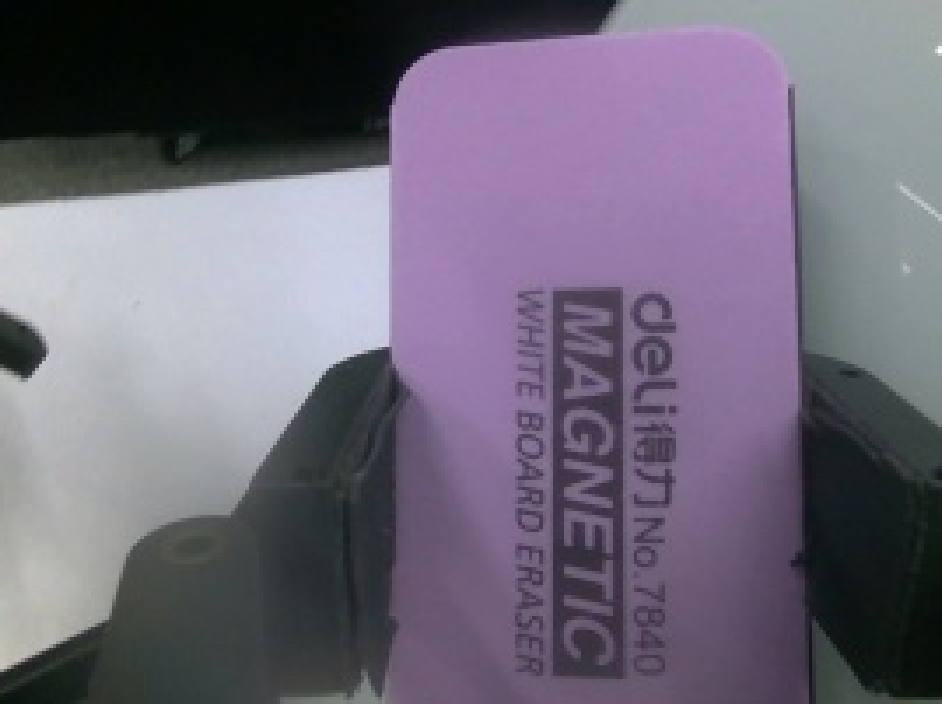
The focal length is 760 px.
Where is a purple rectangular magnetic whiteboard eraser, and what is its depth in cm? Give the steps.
Position in the image: (600, 653)
Endpoints: (407, 404), (796, 404)
Span in the image = 796 - 407 = 389 px
True span ~ 4.1 cm
Distance from the camera = focal length * true span / span in the image = 760 * 4.1 / 389 = 8.0 cm
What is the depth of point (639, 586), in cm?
7.8
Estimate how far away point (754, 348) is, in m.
0.079
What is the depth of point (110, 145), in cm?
125.2
